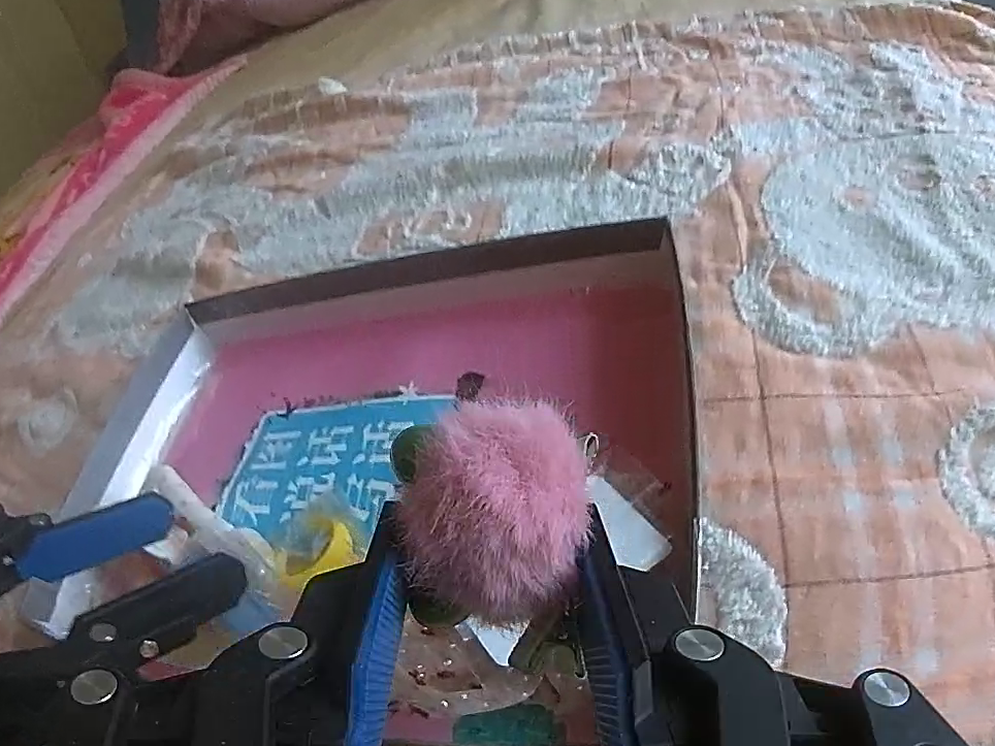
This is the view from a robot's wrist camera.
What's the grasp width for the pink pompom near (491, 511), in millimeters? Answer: Approx. 32 mm
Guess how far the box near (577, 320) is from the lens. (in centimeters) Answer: Approx. 30.1 cm
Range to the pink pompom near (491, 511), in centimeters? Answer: Approx. 9.6 cm
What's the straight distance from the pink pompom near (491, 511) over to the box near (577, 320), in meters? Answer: Approx. 0.214 m
